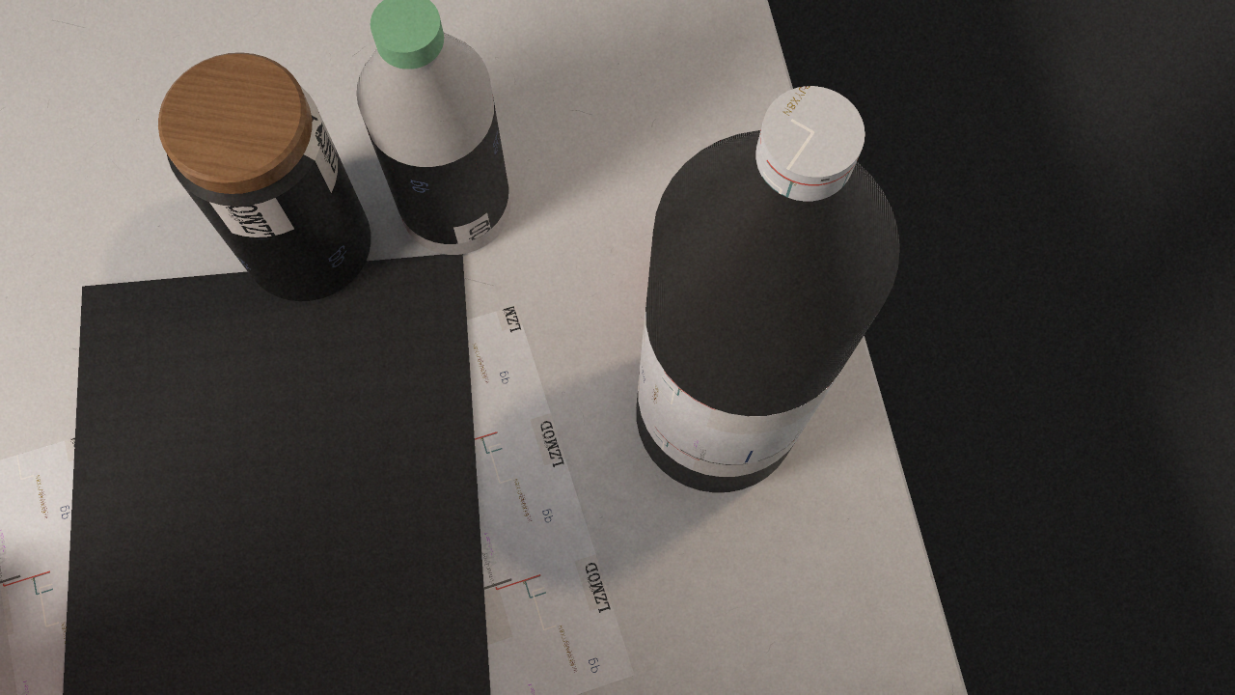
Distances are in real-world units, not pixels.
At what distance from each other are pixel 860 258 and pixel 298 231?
0.300 metres

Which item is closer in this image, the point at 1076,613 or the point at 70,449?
the point at 70,449

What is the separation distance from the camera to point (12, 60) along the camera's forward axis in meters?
0.702

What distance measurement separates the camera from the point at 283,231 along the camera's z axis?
56.3cm

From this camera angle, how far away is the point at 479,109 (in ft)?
1.794

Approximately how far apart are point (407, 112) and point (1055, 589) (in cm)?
81.9

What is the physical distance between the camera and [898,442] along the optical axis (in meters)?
1.483

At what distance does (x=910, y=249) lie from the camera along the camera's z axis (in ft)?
4.274

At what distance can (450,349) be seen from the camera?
2.114ft

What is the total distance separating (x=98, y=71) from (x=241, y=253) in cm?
19.9

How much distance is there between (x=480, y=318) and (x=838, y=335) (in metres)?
0.294

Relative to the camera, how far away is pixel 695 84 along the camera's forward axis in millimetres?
702

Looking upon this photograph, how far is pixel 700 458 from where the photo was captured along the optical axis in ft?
1.836

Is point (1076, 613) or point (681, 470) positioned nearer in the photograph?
point (681, 470)

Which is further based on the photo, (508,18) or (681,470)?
(508,18)

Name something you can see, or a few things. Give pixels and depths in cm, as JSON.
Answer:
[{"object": "bottle", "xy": [434, 129], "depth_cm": 53.8}]

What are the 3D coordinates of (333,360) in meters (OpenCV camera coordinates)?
(-0.156, 0.007, 0.642)

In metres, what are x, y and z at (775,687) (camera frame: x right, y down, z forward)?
(0.080, 0.172, 0.592)
